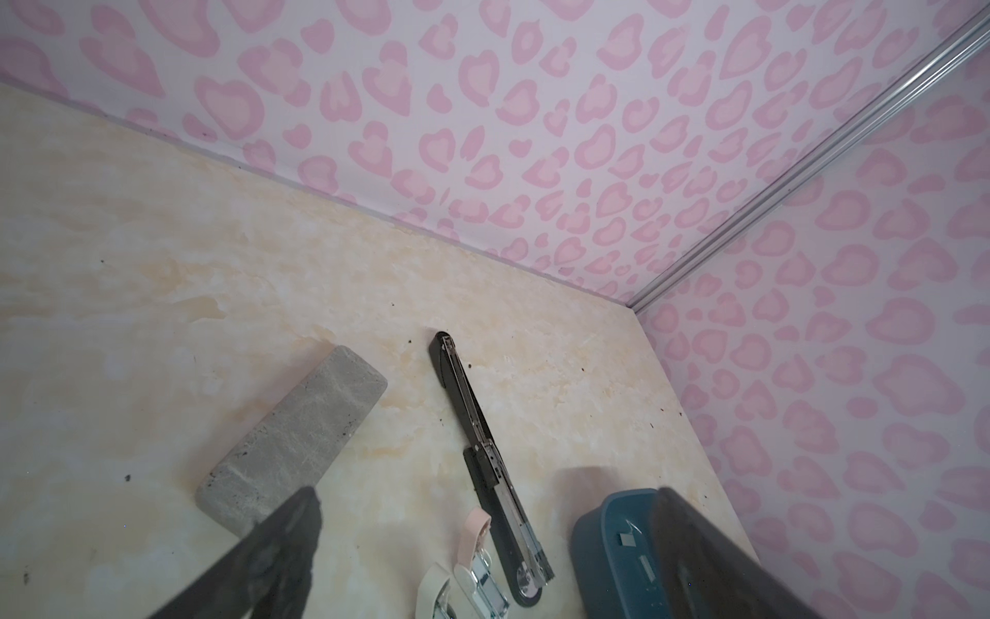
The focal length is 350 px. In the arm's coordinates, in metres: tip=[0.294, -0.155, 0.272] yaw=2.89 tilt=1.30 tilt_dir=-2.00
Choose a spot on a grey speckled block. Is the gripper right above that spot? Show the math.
Grey speckled block: pixel (283, 456)
Going straight down, the gripper lands at: (284, 618)
Offset right in the picture ≈ -0.040 m
Offset up in the picture ≈ 0.089 m
Picture right, in the arm's axes = (cos(yaw), sin(yaw)) = (cos(2.89), sin(2.89)) = (-0.969, 0.249)
Picture up, in the arm's axes = (-sin(yaw), cos(yaw)) = (-0.249, -0.969)
Move = offset right × picture right + offset up × picture up = -0.040 × (-0.969, 0.249) + 0.089 × (-0.249, -0.969) = (0.017, -0.096) m
Target = tip + move = (0.294, -0.155) + (0.017, -0.096) = (0.311, -0.251) m
Distance to move = √(0.017² + (-0.096)²) = 0.097 m
Lined up (within 0.02 m)? 0.097 ≥ 0.02, so no
